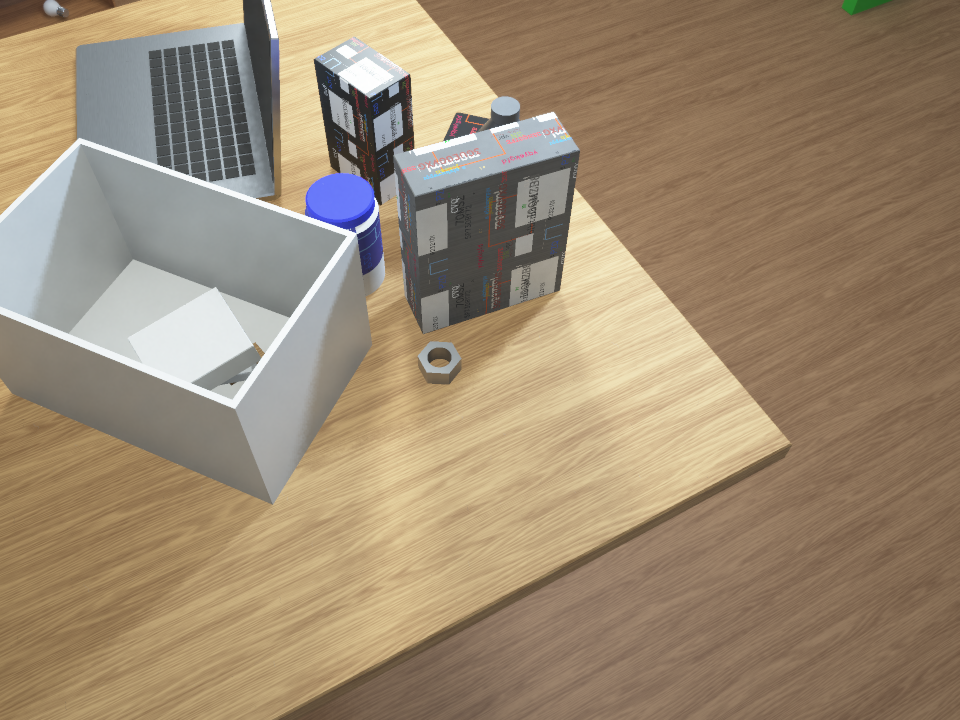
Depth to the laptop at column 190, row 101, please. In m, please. approximately 1.130 metres
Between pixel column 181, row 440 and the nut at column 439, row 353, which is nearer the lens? pixel column 181, row 440
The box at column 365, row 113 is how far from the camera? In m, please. approximately 0.946 metres
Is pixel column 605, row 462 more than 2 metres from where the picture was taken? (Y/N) N
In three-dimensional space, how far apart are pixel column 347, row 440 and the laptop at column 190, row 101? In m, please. approximately 0.535 metres
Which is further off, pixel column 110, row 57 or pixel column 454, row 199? pixel column 110, row 57
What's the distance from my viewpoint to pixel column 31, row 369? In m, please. approximately 0.814 metres
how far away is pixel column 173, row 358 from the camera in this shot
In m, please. approximately 0.803 metres
